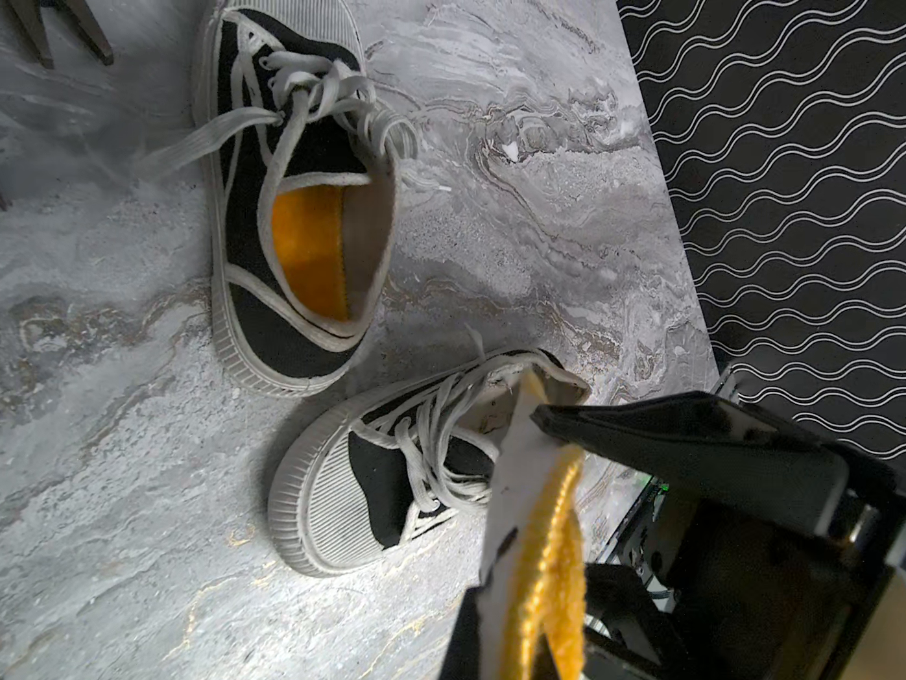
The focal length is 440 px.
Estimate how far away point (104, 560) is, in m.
0.218
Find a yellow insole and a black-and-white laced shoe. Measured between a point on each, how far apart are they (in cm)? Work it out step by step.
Yellow insole: at (307, 248), depth ≈ 26.1 cm
Black-and-white laced shoe: at (375, 485), depth ≈ 27.1 cm
Difference in the image plane ≈ 14.0 cm
Depth difference = 27.1 - 26.1 = 1.0 cm
Straight-line distance = √(difference in the image plane² + depth difference²) = √(14.0² + 1.0²) = 14.0 cm
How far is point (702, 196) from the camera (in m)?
0.632
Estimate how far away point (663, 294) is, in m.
0.593
